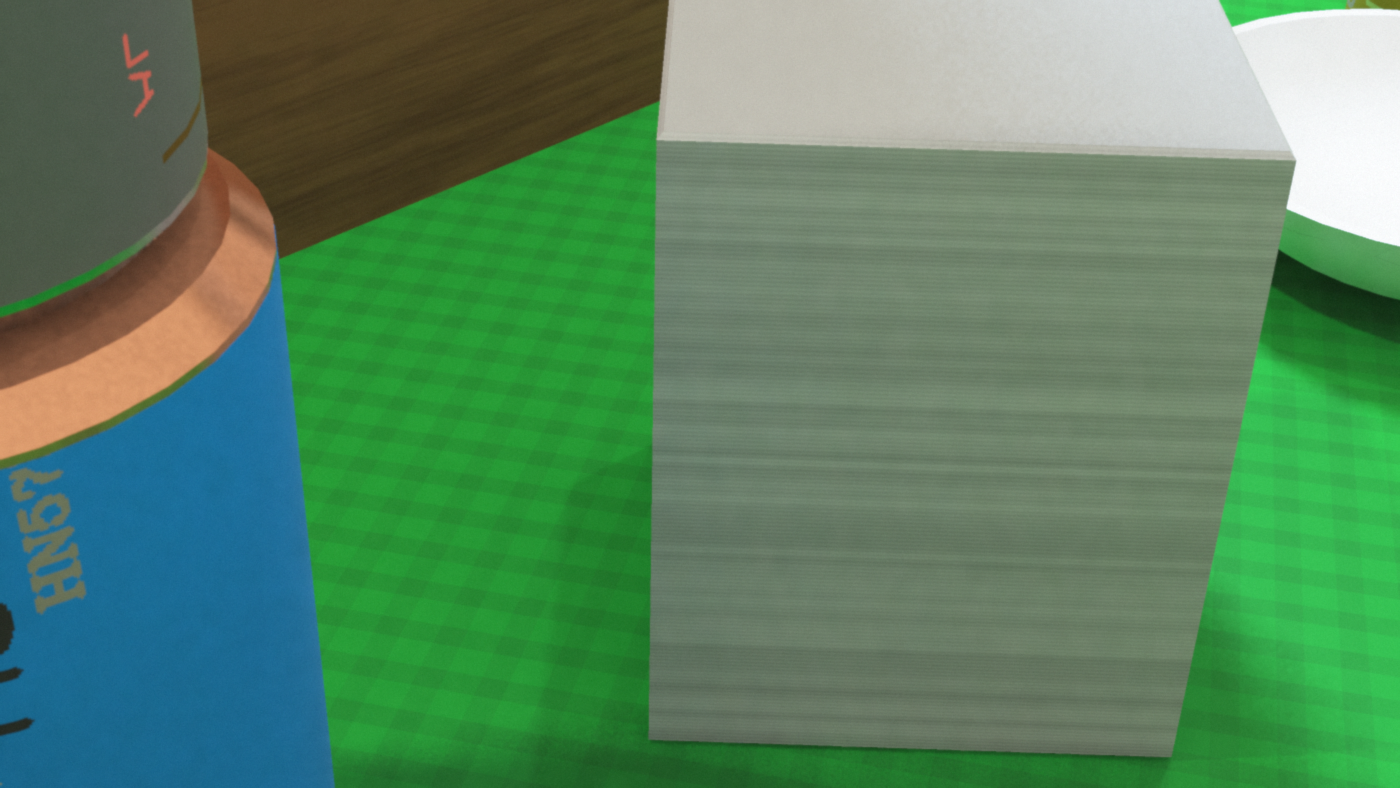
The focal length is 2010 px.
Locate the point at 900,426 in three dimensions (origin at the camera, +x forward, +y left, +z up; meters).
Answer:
(0.261, -0.026, -0.004)

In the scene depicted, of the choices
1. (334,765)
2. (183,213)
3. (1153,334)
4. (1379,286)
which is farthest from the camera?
(1379,286)

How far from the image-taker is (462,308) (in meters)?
0.392

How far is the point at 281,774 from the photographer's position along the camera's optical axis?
0.214 metres

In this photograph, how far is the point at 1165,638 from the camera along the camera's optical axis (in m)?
0.279

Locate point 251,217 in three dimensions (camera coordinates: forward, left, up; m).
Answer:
(0.199, 0.044, 0.017)

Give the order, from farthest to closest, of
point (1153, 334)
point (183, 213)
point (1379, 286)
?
point (1379, 286)
point (1153, 334)
point (183, 213)

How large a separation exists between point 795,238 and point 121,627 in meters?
0.098

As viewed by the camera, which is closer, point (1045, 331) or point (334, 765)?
point (1045, 331)

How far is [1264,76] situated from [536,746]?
249 mm

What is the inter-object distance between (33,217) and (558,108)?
28.4 cm

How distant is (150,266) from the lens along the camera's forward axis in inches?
7.34

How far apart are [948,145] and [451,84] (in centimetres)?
20.3

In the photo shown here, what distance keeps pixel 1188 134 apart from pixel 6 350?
0.139 m

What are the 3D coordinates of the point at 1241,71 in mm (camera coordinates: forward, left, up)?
(257, -69, 41)

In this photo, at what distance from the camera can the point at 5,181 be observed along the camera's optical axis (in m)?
0.165

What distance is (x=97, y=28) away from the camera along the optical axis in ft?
0.550

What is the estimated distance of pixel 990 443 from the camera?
26.2cm

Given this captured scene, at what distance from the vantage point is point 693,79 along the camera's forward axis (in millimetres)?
251

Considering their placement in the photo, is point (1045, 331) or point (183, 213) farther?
point (1045, 331)

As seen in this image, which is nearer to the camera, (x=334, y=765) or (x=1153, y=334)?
(x=1153, y=334)

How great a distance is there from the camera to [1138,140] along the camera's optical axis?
0.240 metres

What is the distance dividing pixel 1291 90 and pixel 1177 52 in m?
0.204
